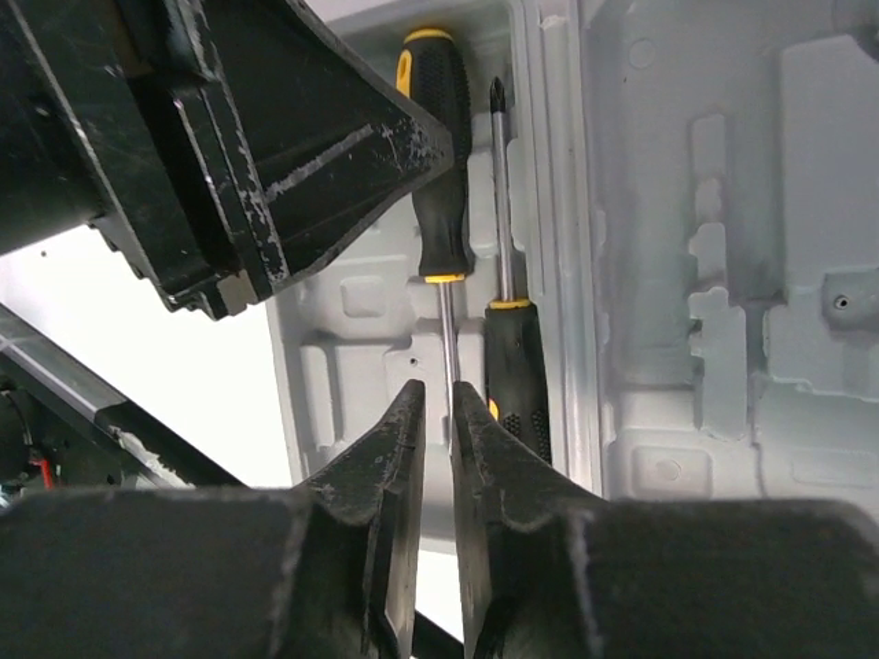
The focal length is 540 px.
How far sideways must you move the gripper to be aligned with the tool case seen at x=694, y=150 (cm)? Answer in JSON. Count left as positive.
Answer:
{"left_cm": -8.1}
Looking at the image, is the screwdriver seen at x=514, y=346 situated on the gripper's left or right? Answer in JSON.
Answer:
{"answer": "right"}
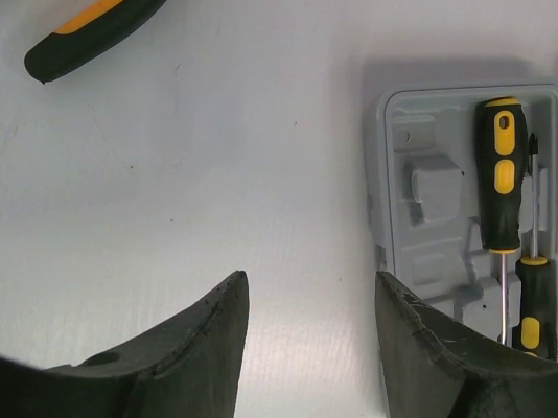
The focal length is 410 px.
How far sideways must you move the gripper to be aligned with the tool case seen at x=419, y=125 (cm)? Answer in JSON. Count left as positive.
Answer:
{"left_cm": -5.9}
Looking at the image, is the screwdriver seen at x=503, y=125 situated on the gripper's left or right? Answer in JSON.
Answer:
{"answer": "right"}
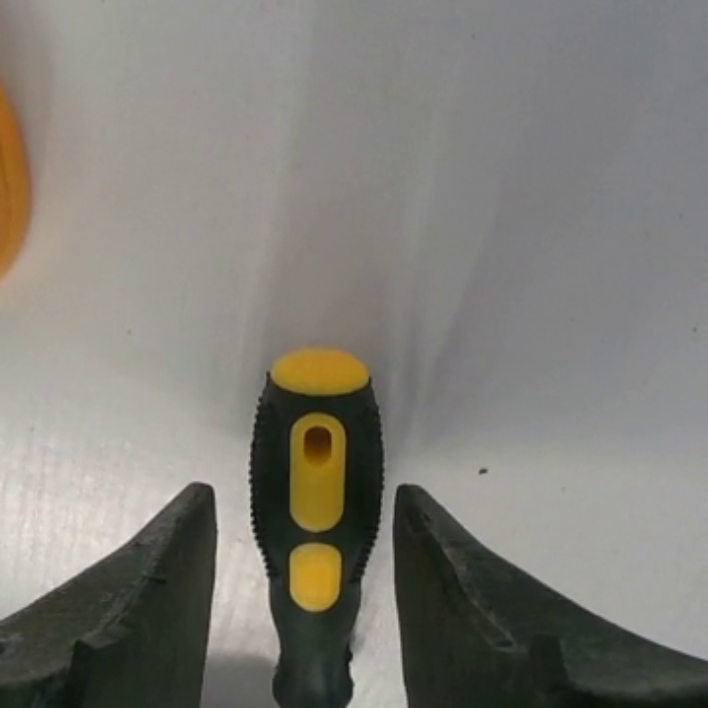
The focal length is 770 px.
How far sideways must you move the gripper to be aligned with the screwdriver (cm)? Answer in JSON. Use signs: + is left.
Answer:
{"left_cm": -0.3}
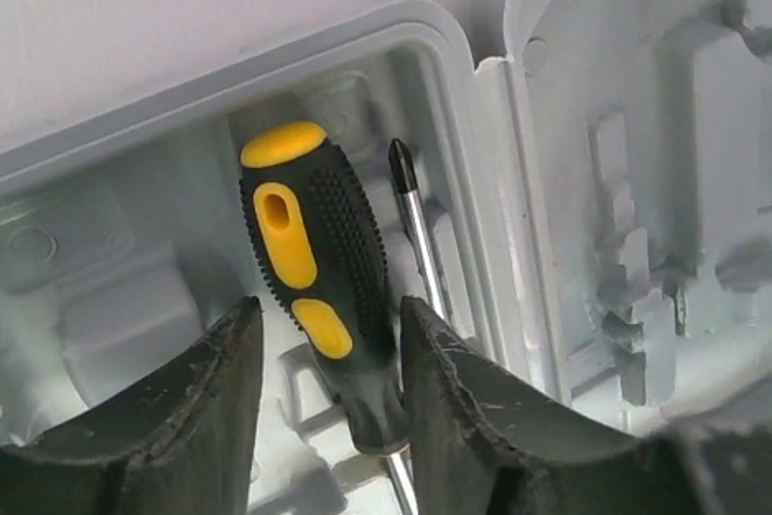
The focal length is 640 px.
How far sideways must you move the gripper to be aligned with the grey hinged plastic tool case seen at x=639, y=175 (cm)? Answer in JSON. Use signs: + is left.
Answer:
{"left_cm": -8.7}
